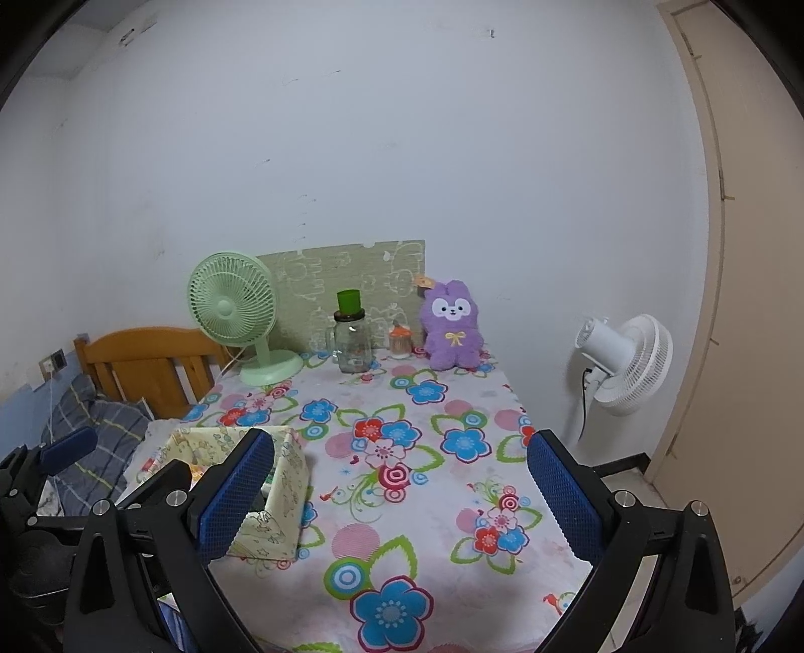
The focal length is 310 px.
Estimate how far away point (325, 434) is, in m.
0.513
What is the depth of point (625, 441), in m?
1.035
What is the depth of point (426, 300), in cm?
75.1
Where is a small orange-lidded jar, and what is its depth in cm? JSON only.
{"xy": [400, 342], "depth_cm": 75.5}
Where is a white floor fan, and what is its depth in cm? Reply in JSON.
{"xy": [623, 362], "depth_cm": 64.3}
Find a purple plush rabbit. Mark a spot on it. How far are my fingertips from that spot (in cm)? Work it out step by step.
Where the fingertips would meet: pixel (402, 429), depth ~ 12.9 cm
Purple plush rabbit: pixel (452, 327), depth ~ 69.6 cm
Ahead = object depth - fingertip depth = 69.6 - 12.9 = 56.7 cm
Right of the fingertips ~ 11.9 cm
Down from the fingertips ~ -7.5 cm
Straight-line distance = sqrt(ahead**2 + right**2 + down**2) = sqrt(56.7**2 + 11.9**2 + (-7.5)**2) = 58.4 cm
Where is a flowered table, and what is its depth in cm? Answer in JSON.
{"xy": [412, 503], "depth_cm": 36.8}
